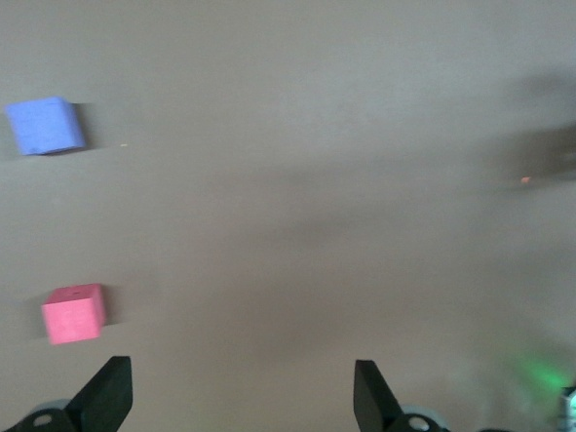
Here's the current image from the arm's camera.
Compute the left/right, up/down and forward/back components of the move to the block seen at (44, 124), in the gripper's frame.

25.8 cm left, 17.3 cm up and 30.1 cm forward

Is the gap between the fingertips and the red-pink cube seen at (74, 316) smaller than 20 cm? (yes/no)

No

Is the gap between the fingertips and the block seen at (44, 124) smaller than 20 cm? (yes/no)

No

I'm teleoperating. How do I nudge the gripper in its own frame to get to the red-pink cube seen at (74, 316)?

25.1 cm left, 7.3 cm down and 33.7 cm forward

